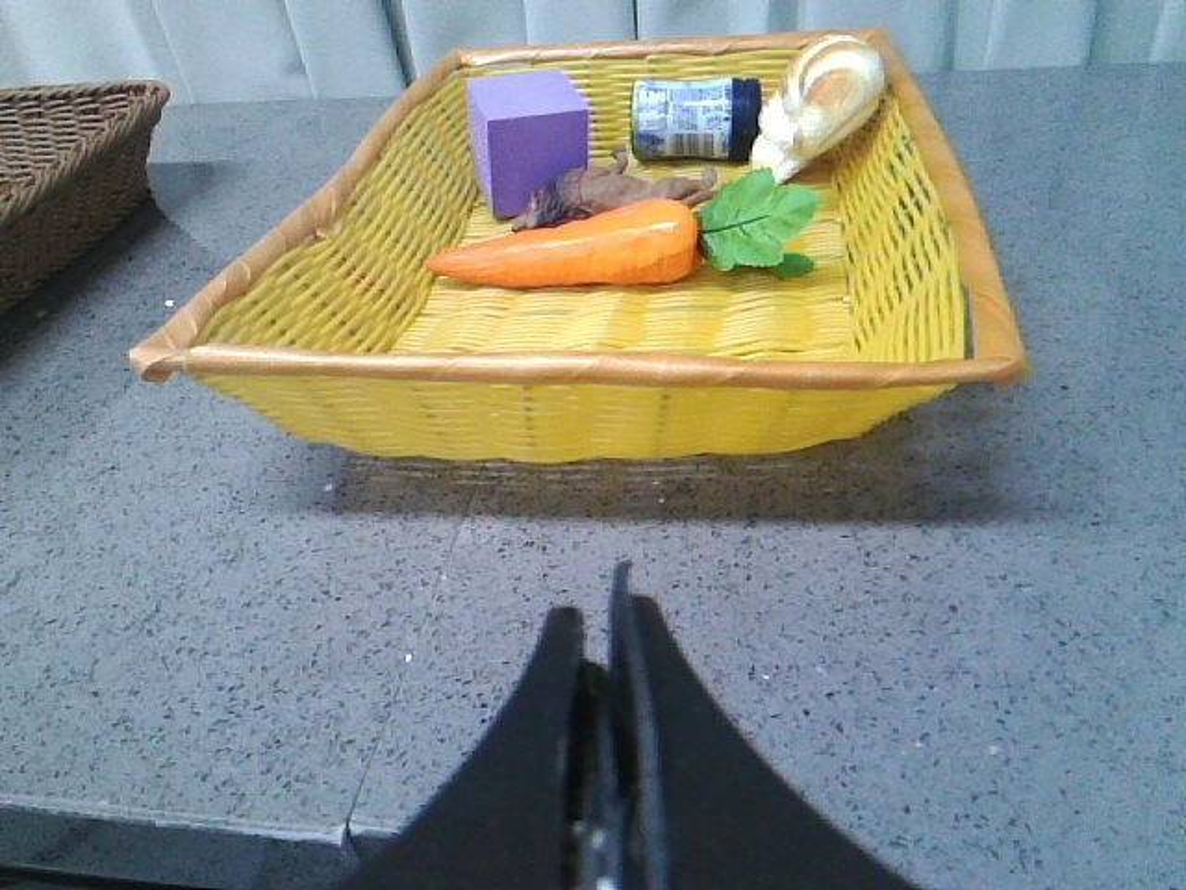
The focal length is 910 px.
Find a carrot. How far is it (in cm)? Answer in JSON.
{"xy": [643, 241], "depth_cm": 44.0}
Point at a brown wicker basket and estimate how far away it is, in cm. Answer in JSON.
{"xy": [71, 186], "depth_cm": 52.7}
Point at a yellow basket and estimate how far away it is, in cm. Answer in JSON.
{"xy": [903, 305], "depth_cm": 36.6}
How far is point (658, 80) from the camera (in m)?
0.571
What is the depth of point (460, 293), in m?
0.473
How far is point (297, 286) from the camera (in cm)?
39.6
